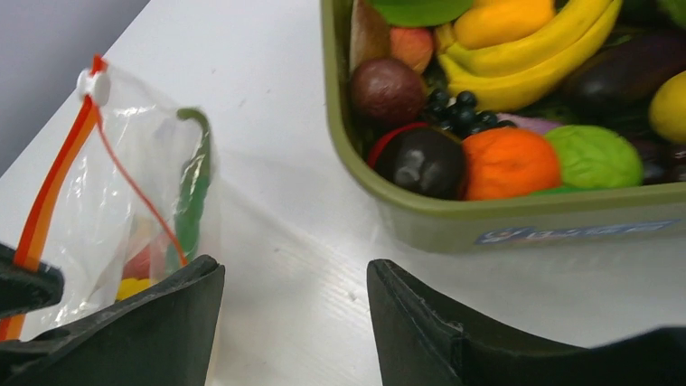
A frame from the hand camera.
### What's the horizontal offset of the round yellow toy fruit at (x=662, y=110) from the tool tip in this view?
26.5 centimetres to the right

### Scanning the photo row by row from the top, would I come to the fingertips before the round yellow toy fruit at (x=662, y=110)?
no

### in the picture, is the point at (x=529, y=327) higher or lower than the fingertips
lower

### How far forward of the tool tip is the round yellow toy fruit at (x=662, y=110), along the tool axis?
15.6 centimetres

